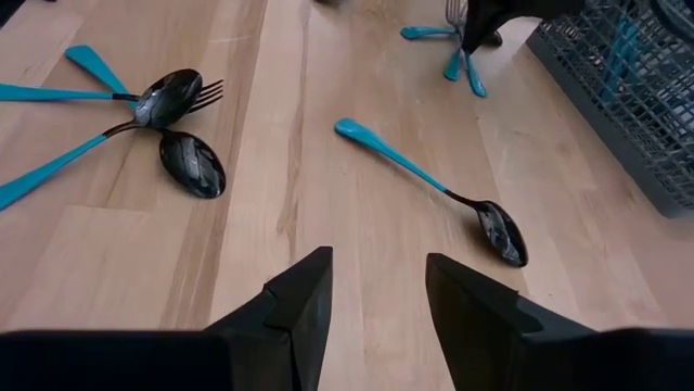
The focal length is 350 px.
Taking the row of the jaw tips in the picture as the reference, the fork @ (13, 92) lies above it.
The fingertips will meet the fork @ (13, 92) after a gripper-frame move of 236 mm to the left, 38 mm up and 147 mm forward.
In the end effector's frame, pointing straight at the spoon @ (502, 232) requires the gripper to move down.
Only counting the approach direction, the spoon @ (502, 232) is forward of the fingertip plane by 160 mm.
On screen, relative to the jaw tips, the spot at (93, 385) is lower.
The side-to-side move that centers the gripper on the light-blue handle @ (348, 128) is 11 mm to the left.
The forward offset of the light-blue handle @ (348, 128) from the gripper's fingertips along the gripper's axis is 208 mm.
